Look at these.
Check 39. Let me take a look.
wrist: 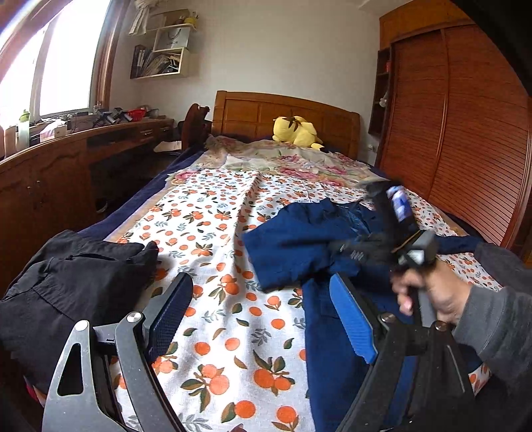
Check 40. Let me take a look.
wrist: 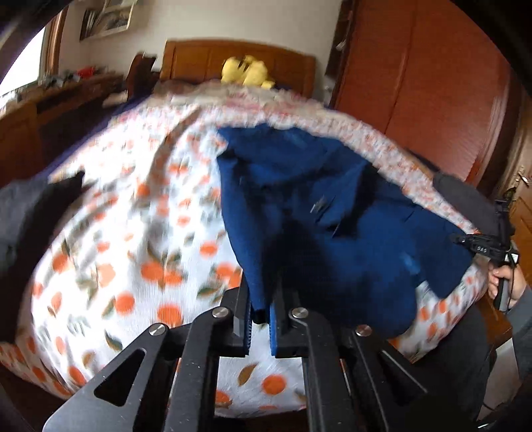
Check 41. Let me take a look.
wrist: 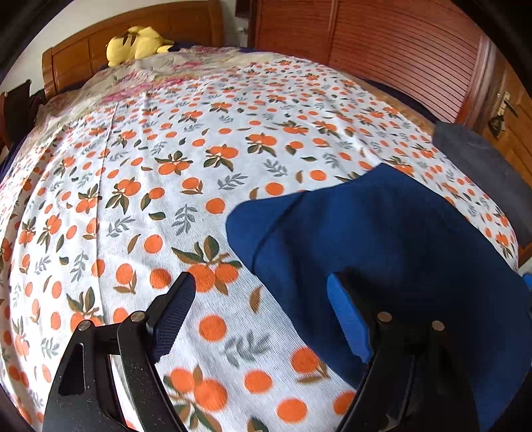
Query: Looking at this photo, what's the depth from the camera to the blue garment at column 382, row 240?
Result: I'd say 11.6cm.
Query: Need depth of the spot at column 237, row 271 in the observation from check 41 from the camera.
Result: Around 15.9cm.
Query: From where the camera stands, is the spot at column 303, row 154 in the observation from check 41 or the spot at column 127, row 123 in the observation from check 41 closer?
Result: It's the spot at column 303, row 154 in the observation from check 41.
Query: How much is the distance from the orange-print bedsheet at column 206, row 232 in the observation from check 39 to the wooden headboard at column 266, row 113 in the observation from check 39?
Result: It's about 150.8cm.
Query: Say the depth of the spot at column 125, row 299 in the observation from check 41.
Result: 13.2cm or so.
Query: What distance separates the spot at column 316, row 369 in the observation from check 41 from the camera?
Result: It's about 11.1cm away.
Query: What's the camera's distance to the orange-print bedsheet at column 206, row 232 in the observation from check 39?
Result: Estimated at 43.3cm.
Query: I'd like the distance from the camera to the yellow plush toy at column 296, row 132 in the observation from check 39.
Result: It's 148.6cm away.
